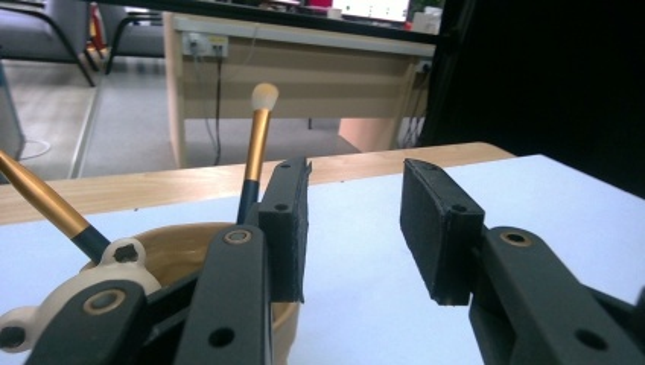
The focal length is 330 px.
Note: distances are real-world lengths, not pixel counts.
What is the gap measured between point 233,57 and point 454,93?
944mm

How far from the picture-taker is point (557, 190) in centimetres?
42.8

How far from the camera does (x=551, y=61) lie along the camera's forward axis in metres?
1.067

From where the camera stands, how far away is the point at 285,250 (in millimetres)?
81

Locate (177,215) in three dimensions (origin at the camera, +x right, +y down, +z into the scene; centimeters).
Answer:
(-11.9, 2.7, 27.1)

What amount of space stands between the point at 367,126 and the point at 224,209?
6.286ft

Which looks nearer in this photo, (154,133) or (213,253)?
(213,253)

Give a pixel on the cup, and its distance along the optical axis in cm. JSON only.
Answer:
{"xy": [183, 253], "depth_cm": 14.3}

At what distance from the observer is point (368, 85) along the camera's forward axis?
5.659 feet

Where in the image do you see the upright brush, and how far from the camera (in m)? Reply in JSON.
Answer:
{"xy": [260, 140], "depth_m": 0.152}

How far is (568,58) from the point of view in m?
1.024

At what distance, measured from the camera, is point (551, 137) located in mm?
1082

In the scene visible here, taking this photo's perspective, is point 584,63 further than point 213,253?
Yes

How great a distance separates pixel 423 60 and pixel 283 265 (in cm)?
186.0

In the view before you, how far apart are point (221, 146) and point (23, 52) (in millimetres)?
1816

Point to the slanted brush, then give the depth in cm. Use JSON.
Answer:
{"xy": [47, 203], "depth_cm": 10.5}

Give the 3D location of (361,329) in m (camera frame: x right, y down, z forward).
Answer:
(0.024, 0.090, 0.201)

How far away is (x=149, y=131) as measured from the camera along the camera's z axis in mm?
2094

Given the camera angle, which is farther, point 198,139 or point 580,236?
point 198,139

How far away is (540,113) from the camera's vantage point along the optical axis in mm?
1107
